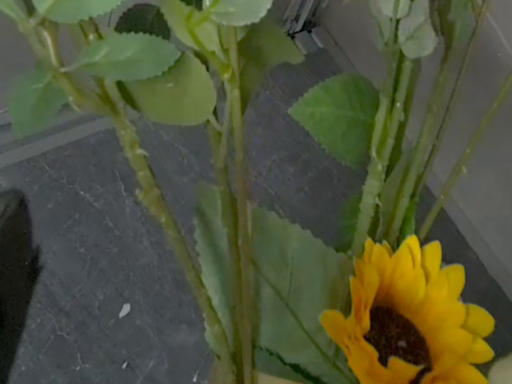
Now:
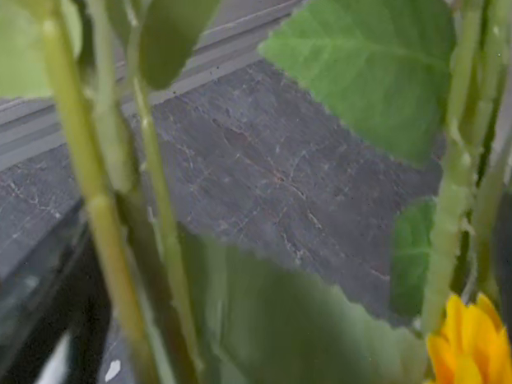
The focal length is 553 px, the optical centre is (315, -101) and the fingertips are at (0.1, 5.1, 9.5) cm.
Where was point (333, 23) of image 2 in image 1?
[321, 101]
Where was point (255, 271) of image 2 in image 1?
[266, 219]
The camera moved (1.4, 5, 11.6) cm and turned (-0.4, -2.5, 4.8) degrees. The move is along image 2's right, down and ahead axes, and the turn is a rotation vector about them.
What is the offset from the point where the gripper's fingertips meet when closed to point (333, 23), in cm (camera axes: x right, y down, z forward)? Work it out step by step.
Same point in image 1: (321, 101)
Lens distortion: small, but non-square pixels can throw off triangulation
Estimated depth ≈ 9.8 cm
Right of the camera ≈ 0.3 cm
Down from the camera ≈ 2.0 cm
From the fingertips = (right, down, depth) - fingertips = (0.3, 2.0, 9.8) - (0.1, 5.1, 9.5) = (0.2, -3.1, 0.3) cm
Between the fingers? no
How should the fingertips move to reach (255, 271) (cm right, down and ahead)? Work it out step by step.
Same point in image 1: (266, 219)
Lens distortion: small, but non-square pixels can throw off triangulation
Estimated depth ≈ 12.8 cm
Right of the camera ≈ -1.4 cm
Down from the camera ≈ 8.0 cm
From the fingertips = (right, down, depth) - fingertips = (-1.4, 8.0, 12.8) - (0.1, 5.1, 9.5) = (-1.5, 2.9, 3.3) cm
Between the fingers? no
